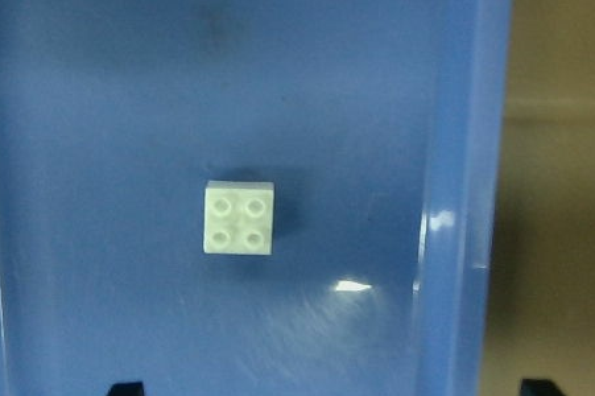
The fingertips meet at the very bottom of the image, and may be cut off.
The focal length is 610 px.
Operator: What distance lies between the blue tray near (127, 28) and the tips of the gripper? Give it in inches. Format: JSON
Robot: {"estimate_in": 8.0}
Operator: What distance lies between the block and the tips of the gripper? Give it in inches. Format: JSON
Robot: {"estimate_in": 5.7}
